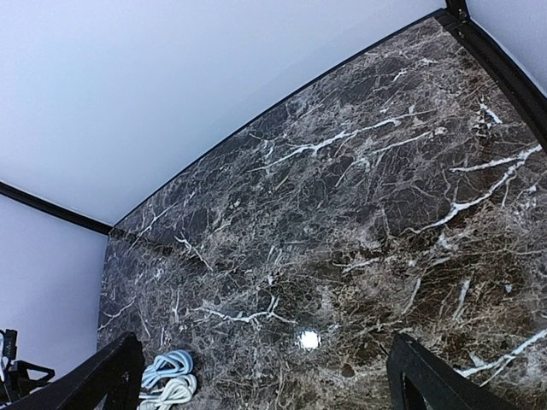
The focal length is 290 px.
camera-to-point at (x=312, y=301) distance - 35.1 centimetres
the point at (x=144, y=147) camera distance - 65.6 centimetres
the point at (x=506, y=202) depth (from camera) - 23.3 centimetres
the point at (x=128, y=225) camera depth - 83.0 centimetres
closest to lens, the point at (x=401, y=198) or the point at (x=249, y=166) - the point at (x=401, y=198)
